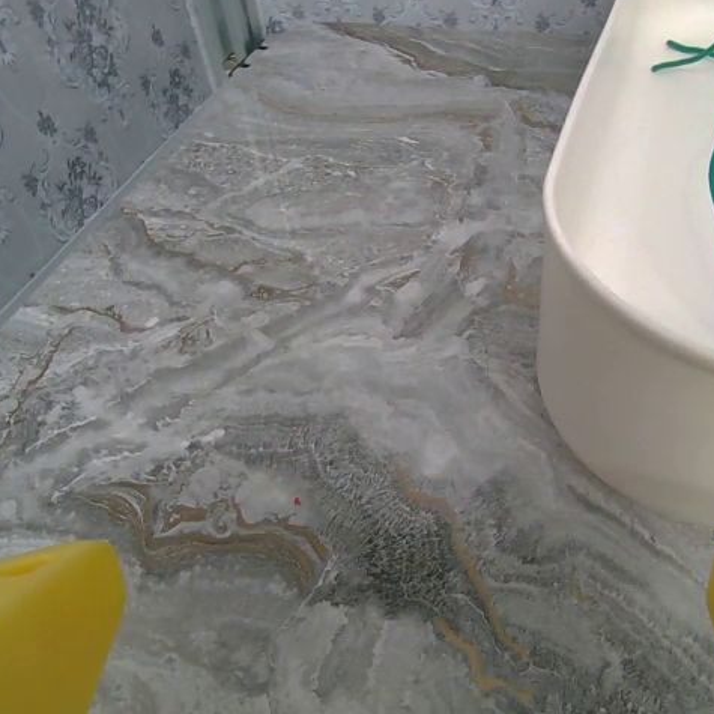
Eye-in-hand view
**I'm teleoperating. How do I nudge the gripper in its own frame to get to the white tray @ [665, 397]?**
right: 5.1 cm, up: 1.3 cm and forward: 3.4 cm

